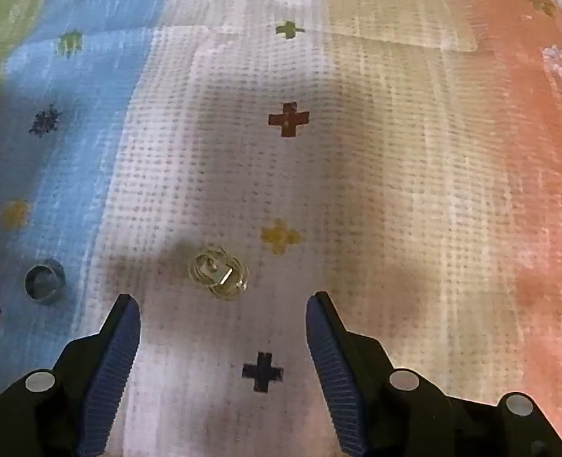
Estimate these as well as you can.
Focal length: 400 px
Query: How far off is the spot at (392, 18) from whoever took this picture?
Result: 0.216 m.
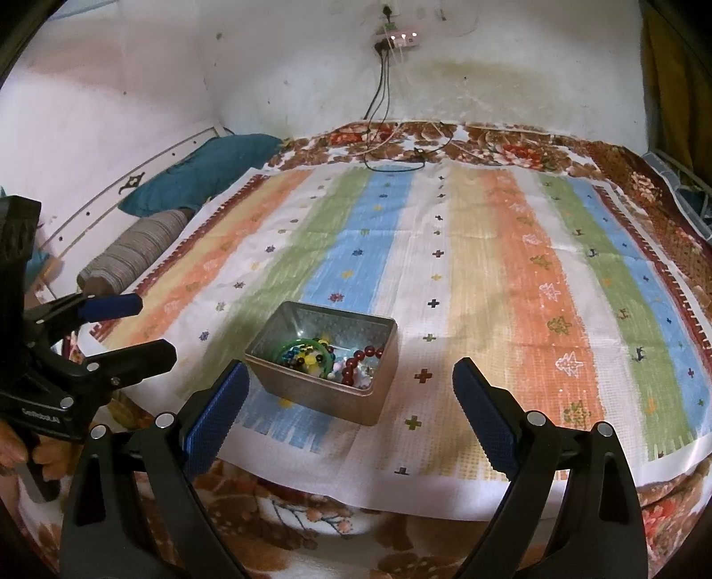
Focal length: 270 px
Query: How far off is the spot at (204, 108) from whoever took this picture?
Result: 1.034 m.
